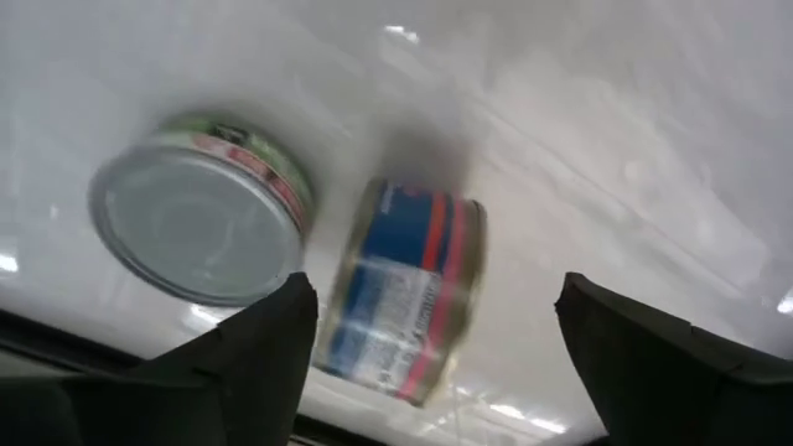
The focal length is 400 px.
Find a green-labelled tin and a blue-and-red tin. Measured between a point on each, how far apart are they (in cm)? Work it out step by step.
Green-labelled tin: at (198, 207), depth ≈ 14.5 cm
Blue-and-red tin: at (404, 291), depth ≈ 10.7 cm
Offset across the image ≈ 7.8 cm
Depth offset = 14.5 - 10.7 = 3.8 cm
Distance = √(offset across the image² + depth offset²) = √(7.8² + 3.8²) = 8.7 cm
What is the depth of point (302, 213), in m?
0.16
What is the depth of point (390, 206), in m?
0.12
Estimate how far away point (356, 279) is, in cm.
10.7
